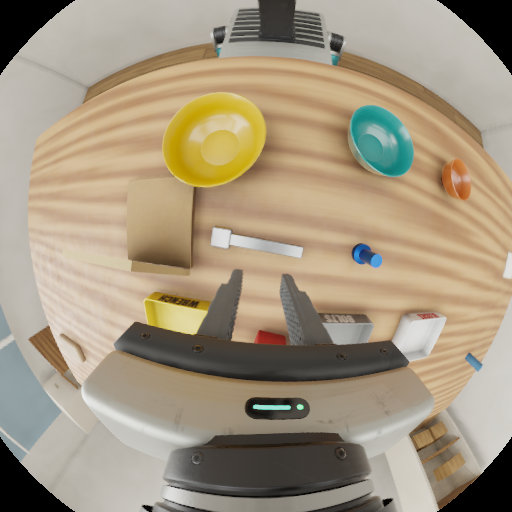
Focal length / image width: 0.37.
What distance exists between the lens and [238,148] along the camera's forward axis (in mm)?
239

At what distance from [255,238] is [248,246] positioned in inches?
0.60

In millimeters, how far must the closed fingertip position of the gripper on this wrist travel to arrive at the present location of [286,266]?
84

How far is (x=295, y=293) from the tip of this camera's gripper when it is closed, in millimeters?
60

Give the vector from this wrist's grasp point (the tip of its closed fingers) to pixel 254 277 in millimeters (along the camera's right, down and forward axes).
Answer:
(-9, 5, 81)

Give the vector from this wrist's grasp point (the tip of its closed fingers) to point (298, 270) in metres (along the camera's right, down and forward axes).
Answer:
(0.058, -0.006, 0.073)

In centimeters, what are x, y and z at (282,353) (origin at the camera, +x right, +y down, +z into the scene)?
(1.1, 3.9, 6.8)

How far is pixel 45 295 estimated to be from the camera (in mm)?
372

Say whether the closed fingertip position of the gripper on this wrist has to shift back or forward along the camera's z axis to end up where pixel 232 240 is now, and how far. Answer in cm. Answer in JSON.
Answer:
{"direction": "forward", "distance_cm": 6.2}

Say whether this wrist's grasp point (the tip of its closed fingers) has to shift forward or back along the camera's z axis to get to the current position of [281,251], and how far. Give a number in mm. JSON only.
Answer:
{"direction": "forward", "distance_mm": 60}

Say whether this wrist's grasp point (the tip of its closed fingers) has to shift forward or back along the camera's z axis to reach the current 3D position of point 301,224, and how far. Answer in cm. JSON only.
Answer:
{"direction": "forward", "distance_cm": 5.8}

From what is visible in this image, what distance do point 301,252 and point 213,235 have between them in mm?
129

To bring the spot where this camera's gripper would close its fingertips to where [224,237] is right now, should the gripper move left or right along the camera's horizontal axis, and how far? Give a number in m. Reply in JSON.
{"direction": "left", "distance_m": 0.051}

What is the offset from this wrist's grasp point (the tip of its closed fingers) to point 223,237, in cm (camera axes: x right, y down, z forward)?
(-5.3, -5.5, 6.0)

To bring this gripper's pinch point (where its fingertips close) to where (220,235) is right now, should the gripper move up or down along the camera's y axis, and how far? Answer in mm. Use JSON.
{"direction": "up", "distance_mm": 58}

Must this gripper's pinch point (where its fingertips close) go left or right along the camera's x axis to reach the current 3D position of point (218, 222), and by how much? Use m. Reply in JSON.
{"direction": "left", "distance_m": 0.062}

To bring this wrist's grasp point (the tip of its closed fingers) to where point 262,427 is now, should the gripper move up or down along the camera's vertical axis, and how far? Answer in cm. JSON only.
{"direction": "down", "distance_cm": 1.7}

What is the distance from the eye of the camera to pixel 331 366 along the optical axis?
6.0 cm

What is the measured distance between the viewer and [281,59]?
198mm

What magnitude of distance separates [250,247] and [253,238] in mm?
14
